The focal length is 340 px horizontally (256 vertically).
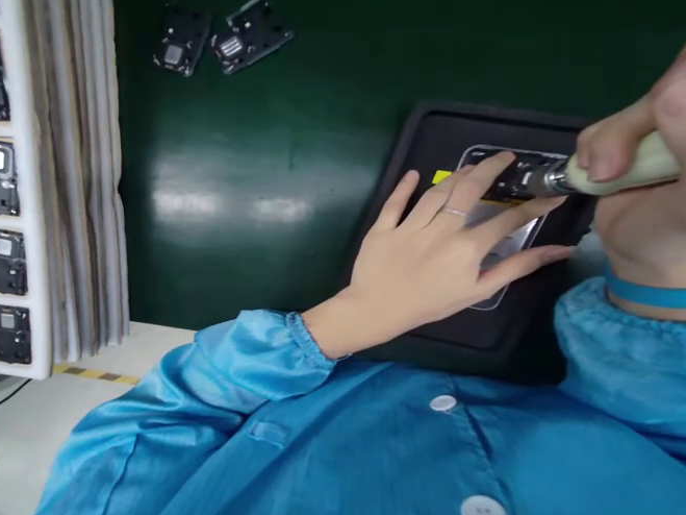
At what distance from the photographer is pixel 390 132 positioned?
30.4 cm

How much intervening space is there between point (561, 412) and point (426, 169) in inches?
9.73

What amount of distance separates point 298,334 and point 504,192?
0.699 ft

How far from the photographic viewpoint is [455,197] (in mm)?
267

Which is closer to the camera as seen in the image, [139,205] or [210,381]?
[210,381]

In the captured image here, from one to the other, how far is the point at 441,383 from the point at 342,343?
0.12 m

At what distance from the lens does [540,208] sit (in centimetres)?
29.3

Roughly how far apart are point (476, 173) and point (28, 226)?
0.32 meters

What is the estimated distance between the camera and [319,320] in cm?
26.6

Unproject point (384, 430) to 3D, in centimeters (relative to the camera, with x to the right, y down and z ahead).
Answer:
(2.9, 16.2, 24.2)

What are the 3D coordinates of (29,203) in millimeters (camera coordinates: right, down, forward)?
(-222, -54, 198)

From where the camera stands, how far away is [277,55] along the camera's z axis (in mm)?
289

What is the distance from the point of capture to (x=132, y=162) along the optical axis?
0.30 m

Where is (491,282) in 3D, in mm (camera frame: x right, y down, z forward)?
(100, 25, 272)

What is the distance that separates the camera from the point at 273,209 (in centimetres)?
30.4

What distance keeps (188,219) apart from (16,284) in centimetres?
16.1

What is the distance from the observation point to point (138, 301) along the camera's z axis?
313 millimetres

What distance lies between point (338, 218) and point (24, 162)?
0.801ft

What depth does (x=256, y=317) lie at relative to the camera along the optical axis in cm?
27.8
